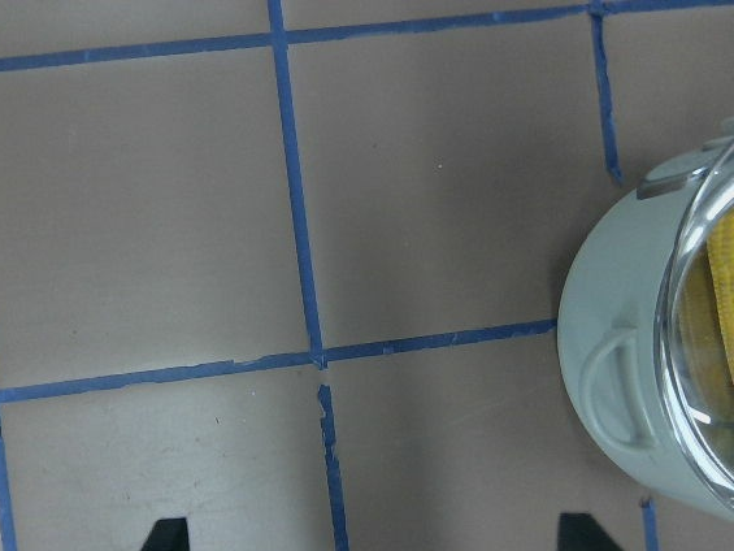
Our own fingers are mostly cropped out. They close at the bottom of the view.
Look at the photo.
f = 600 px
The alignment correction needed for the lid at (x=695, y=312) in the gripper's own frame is 25.3 cm to the right and 2.8 cm up.
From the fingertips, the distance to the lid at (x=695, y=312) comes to 37.6 cm.
